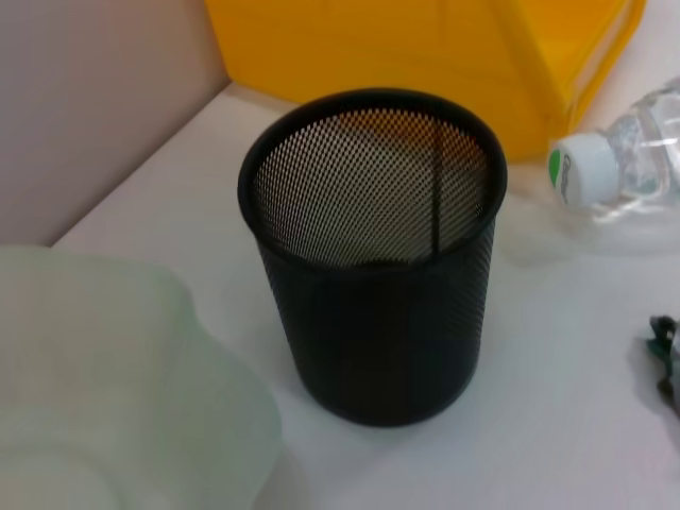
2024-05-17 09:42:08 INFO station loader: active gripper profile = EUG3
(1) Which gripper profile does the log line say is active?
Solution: EUG3
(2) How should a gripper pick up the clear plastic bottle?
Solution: Grip it gently around its body so the thin plastic doesn't get crushed.
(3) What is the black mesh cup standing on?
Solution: The black mesh cup is standing on a white surface.
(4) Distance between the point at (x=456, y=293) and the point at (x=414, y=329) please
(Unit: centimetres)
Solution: 1.8 centimeters
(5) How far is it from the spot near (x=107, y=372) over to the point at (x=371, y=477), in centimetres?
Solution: 11.4 centimeters
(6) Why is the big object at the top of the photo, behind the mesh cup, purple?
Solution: It isn't purple; the big object behind the mesh cup is yellow.
